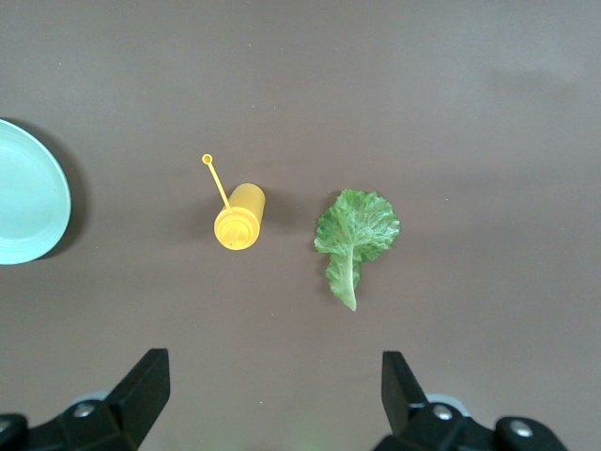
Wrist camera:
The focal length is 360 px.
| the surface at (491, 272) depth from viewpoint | 566 mm |
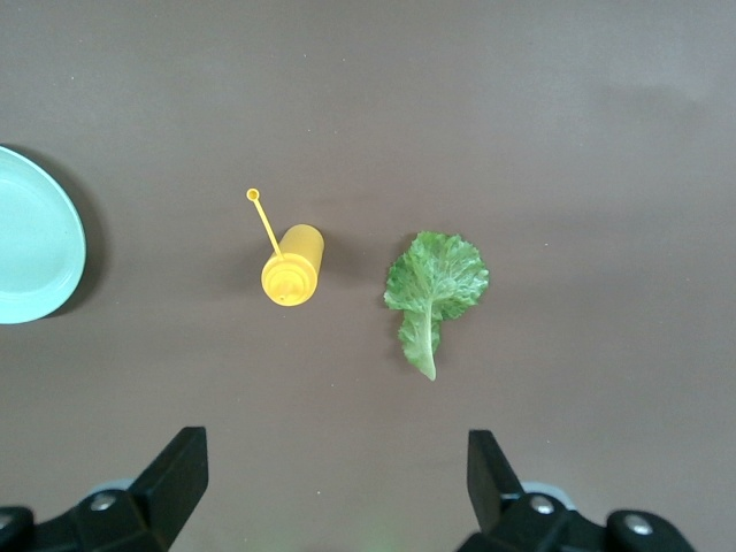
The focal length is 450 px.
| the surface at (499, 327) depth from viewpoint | 558 mm |
